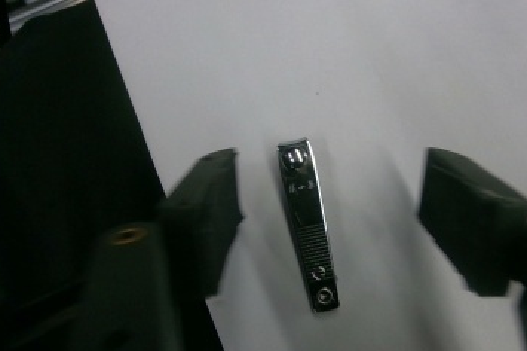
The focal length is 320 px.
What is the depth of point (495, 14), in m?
0.130
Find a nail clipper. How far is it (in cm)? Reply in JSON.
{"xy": [308, 223], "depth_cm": 11.3}
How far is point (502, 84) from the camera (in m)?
0.123
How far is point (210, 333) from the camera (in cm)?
11.1
